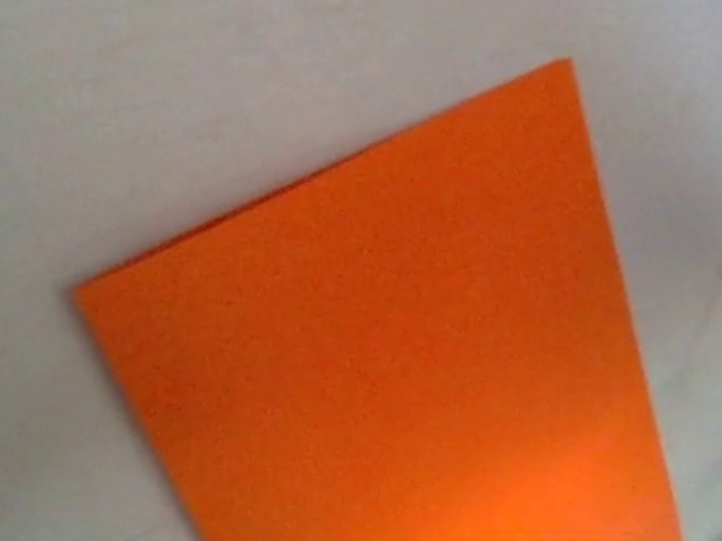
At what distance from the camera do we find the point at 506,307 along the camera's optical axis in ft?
0.505

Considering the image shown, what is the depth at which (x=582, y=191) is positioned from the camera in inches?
6.37

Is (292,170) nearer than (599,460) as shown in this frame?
Yes

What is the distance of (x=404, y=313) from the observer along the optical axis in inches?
5.56

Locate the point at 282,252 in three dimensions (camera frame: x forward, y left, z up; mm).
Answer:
(128, 11, 3)

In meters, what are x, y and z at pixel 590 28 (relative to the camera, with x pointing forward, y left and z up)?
(0.159, -0.045, 0.047)

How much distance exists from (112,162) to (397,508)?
0.075 m

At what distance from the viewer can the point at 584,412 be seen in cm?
16.9

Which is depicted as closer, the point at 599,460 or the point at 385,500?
the point at 385,500

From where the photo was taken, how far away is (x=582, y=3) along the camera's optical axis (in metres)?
0.157

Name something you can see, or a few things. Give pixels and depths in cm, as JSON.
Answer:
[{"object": "sheet", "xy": [397, 378], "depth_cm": 14.2}]

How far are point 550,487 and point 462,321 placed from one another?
0.045m

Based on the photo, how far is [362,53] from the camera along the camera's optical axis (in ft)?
0.434

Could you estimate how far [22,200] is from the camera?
109mm

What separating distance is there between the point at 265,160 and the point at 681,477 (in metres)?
0.131

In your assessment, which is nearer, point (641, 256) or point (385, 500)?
point (385, 500)

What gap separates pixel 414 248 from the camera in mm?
141
